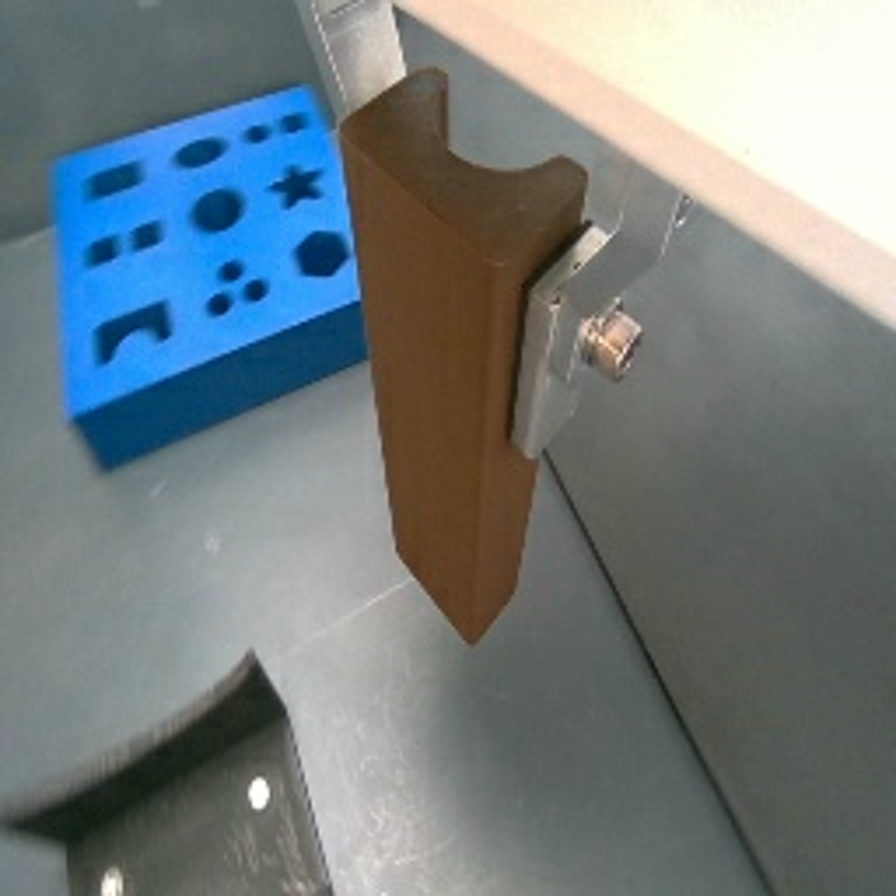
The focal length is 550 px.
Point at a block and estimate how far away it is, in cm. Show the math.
Position in the image: (211, 274)
Endpoints: (157, 132), (240, 410)
Span in pixels = sqrt((240 - 157)**2 + (410 - 132)**2) = 290 px
Actual span ~ 22.7 cm
Depth = focal length * actual span / span in pixels = 550 * 22.7 / 290 = 43.1 cm
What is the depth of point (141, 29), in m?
0.473
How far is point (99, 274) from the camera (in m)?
0.405
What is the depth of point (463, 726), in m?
0.317
